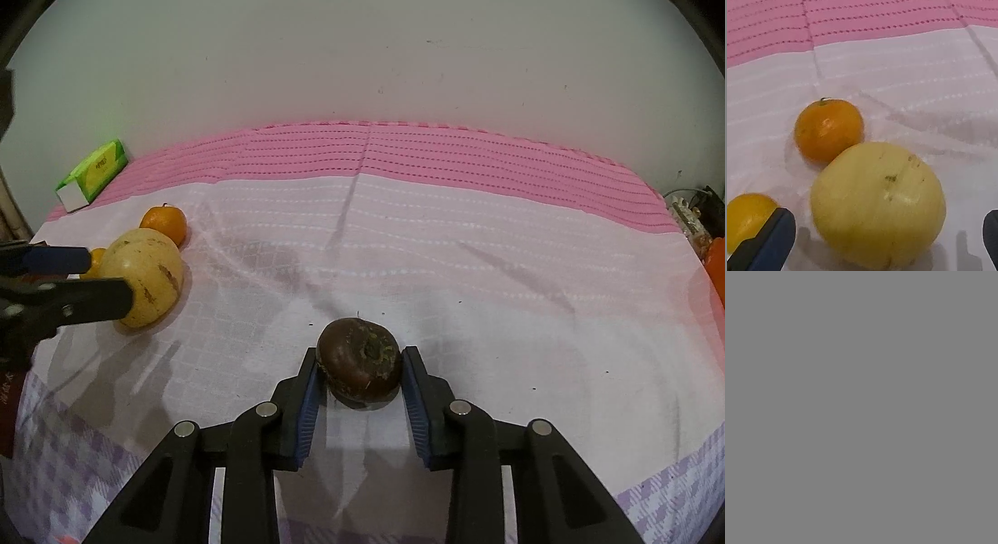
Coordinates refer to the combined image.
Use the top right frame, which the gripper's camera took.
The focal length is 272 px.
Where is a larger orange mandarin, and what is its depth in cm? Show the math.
Pixel: (829, 129)
Endpoints: (797, 148), (857, 108)
Span in the image = √((857 − 797)² + (148 − 108)²) = 72 px
Real span ≈ 4.0 cm
Distance from the camera = focal length × real span ÷ span in the image = 272 × 4.0 ÷ 72 = 15.1 cm
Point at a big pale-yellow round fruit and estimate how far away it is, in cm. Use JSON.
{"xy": [878, 206], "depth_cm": 10.7}
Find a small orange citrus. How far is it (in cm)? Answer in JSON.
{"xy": [745, 219], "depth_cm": 11.3}
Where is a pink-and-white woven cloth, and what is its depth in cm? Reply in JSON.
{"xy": [976, 67], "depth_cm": 20.9}
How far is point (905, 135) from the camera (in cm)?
17.5
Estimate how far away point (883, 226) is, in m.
0.11
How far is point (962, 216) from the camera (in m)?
0.15
